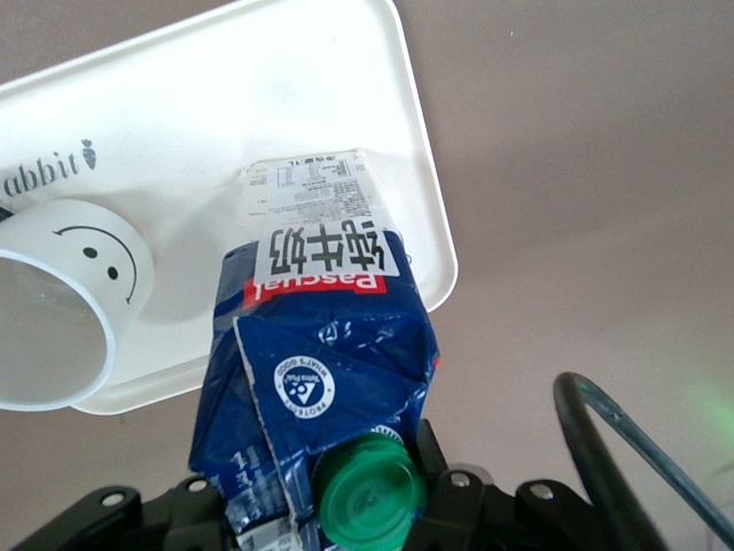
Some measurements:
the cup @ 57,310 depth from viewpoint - 0.284m
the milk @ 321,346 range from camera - 0.124m
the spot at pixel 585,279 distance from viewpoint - 0.346m
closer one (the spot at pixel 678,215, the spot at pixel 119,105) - The spot at pixel 119,105
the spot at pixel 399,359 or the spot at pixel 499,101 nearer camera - The spot at pixel 399,359
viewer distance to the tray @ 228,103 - 0.252m
